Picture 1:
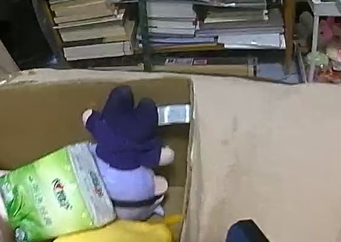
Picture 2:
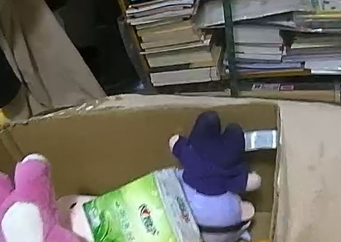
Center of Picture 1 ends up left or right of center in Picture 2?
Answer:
Right.
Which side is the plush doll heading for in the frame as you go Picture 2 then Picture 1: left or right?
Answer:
Left.
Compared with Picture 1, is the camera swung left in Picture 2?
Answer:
Yes.
